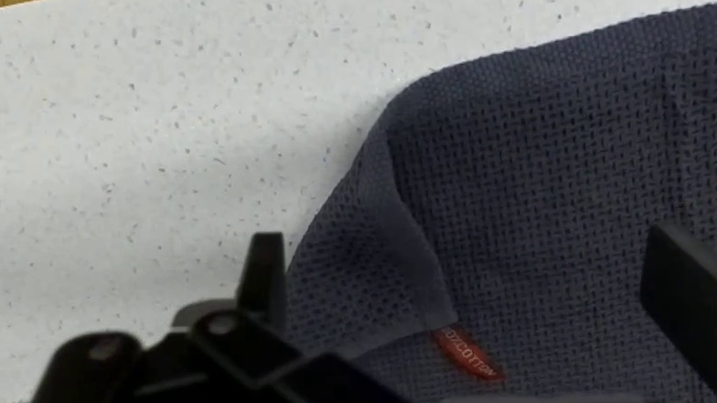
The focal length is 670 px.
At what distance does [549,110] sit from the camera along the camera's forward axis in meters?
0.291

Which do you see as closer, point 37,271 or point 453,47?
point 453,47

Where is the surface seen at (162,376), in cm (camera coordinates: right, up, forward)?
(-3.2, -2.9, 10.9)

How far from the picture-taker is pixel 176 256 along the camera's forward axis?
343 millimetres

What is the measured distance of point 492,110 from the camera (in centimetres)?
29.4

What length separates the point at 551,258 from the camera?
0.314m

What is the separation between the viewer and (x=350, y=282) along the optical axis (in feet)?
1.041

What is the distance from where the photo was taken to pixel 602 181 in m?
0.299

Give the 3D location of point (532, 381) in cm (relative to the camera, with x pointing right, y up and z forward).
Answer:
(8.6, -8.9, 33.5)

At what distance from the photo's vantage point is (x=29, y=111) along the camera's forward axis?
0.329 m

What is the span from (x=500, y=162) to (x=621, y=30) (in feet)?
0.241

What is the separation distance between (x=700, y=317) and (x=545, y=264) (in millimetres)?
178

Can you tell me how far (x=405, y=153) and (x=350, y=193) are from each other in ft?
0.110

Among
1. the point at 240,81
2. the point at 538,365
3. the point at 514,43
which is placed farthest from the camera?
the point at 538,365

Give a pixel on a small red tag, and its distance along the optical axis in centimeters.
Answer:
(468, 352), 33.1 centimeters

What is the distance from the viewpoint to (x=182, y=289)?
0.349 m

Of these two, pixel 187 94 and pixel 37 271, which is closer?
pixel 187 94

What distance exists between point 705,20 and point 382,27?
130 mm
